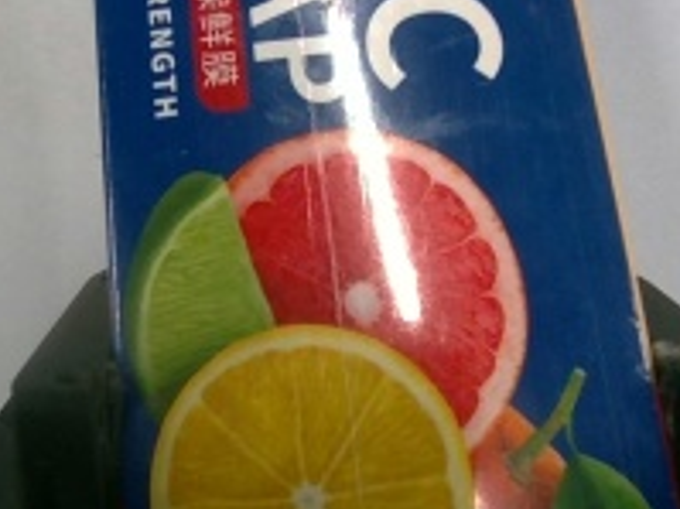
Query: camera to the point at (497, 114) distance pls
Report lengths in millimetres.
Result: About 67 millimeters
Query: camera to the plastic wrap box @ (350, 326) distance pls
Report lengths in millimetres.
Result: About 62 millimeters
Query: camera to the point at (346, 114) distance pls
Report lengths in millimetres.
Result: About 67 millimeters
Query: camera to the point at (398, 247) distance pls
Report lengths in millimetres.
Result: About 64 millimeters
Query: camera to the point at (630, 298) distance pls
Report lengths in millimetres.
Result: About 64 millimeters
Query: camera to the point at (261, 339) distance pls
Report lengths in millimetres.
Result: About 62 millimeters
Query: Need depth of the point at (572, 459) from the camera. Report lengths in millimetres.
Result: About 61 millimeters
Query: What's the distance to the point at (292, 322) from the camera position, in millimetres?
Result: About 62 millimeters
